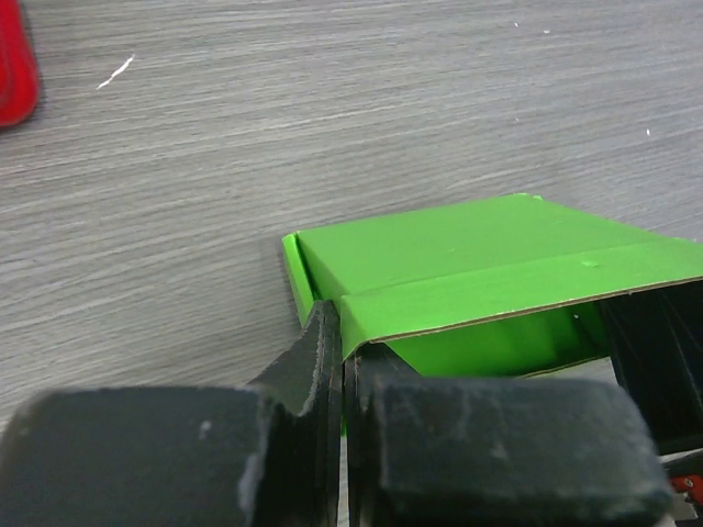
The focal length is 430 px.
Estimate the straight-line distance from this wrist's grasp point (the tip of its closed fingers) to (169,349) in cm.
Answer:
8.2

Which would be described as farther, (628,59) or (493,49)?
(628,59)

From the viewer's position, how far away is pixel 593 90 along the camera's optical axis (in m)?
0.270

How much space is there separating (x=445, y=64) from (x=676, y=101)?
0.536 ft

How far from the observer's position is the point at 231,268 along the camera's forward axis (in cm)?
19.5

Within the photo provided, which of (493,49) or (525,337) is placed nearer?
(525,337)

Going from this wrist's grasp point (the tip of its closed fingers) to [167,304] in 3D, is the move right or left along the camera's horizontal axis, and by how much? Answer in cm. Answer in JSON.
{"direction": "left", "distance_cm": 7.6}

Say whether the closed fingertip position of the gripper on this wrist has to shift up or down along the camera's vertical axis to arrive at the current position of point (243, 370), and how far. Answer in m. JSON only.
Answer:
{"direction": "down", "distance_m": 0.027}

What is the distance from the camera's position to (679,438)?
0.133 metres

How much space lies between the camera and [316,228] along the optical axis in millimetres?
205

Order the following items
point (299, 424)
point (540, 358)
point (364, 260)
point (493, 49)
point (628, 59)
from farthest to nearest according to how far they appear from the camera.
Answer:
point (628, 59) > point (493, 49) > point (540, 358) > point (364, 260) > point (299, 424)

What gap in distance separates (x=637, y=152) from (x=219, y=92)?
24.8cm

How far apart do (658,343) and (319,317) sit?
0.365 ft

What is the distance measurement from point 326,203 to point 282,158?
0.032 meters

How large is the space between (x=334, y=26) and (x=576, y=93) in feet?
0.504

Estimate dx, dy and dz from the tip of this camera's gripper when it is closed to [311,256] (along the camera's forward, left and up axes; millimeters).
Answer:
(26, 13, 22)

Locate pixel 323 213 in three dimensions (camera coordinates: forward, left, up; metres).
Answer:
(0.211, 0.014, 0.026)

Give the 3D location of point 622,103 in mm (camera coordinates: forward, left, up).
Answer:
(272, -172, 103)

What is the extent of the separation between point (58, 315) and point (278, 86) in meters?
0.149

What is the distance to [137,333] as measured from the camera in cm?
18.0

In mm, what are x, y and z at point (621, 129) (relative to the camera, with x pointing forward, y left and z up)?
(266, -167, 85)

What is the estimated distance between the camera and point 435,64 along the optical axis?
24.9 cm

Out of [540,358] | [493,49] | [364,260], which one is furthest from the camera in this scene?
[493,49]

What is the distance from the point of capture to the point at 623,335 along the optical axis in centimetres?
15.2

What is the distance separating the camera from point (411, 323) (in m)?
0.101

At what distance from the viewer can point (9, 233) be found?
179 millimetres

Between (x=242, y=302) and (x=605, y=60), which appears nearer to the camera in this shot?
(x=242, y=302)
